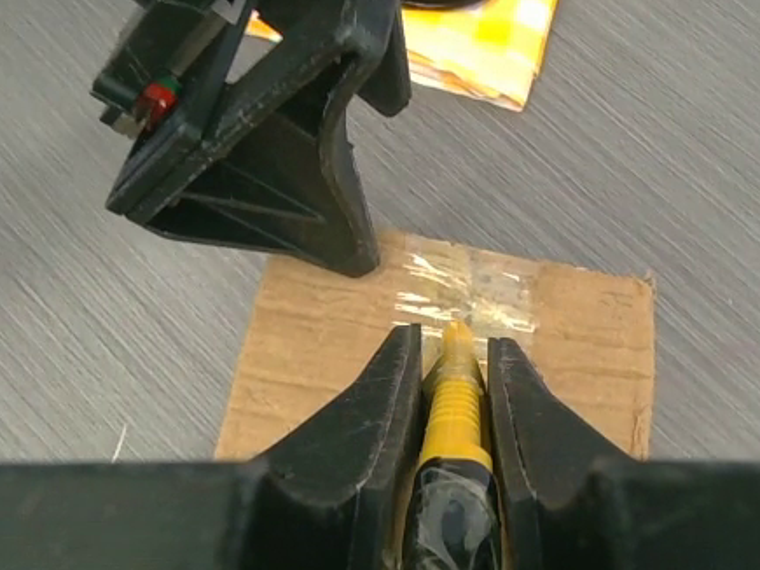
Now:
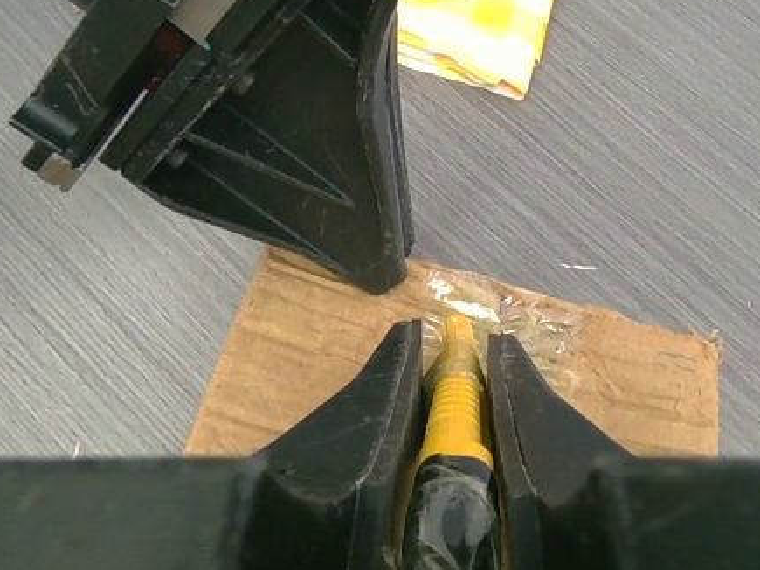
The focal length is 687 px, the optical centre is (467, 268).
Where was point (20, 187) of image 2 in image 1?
[72, 201]
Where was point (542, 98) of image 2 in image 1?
[540, 109]
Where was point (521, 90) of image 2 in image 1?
[520, 102]
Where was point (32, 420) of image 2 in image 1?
[86, 405]
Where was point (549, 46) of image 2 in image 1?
[548, 58]
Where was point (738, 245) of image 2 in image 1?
[722, 246]
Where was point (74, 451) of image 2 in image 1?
[122, 432]
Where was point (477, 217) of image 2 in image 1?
[477, 223]
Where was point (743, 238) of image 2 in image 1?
[727, 240]
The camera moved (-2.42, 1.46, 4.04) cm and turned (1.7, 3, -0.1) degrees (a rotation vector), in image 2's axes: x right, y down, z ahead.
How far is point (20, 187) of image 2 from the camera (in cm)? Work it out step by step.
In image 1: (72, 201)
Lens distortion: small
Corrected for the turn = (72, 201) rotated by (-1.7, -3, 0.1) degrees = (24, 219)
Disparity in y = 219 - 187 = 32 px
Pixels from centre = 219 - 268 = -49 px
Depth = (focal length * move down - pixels from centre * move ahead) / disparity = (687 * 1.46 - (-49) * 4.04) / 32 = (1003.02 - (-197.96)) / 32 = 1200.98 / 32 = 37.5 cm
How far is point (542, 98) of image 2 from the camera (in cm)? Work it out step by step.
In image 1: (540, 109)
Lens distortion: small
Corrected for the turn = (540, 109) rotated by (-1.7, -3, 0.1) degrees = (504, 131)
Disparity in x = 504 - 542 = -38 px
Pixels from centre = 504 - 467 = 37 px
Depth = (focal length * move right - pixels from centre * move ahead) / disparity = (687 * (-2.42) - 37 * 4.04) / (-38) = (-1662.54 - 149.48) / (-38) = -1812.02 / (-38) = 47.7 cm
